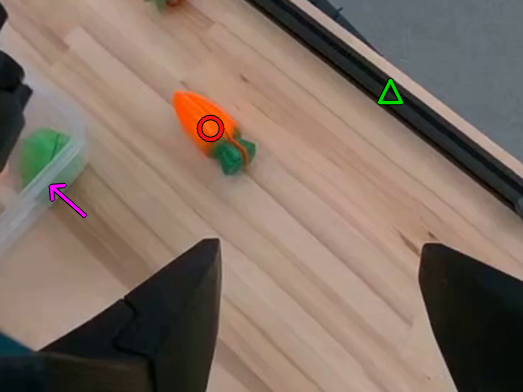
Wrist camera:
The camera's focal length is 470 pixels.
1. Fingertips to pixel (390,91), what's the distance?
35.0 centimetres
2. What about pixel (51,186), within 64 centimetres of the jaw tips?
Yes
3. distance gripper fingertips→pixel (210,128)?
30.8 centimetres
